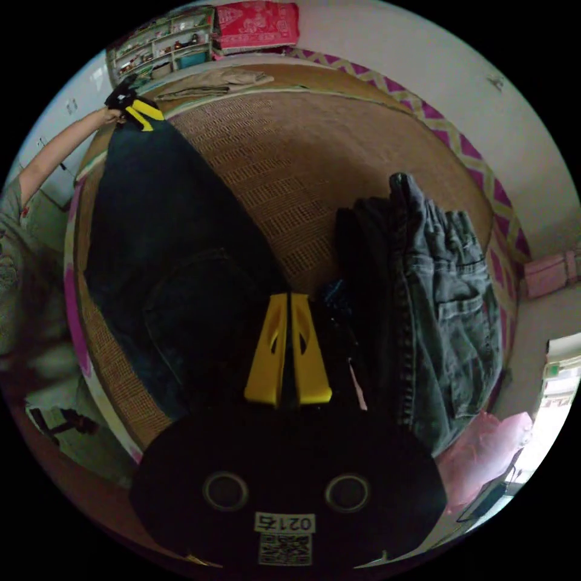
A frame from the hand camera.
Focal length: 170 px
what is distance of the spot at pixel <239, 240> to the camera
21.0 centimetres
Measure the spot at pixel <270, 233> to the spot at pixel <214, 187>, straight line.
11.9 centimetres
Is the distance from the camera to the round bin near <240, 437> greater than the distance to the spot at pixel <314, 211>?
not in this picture
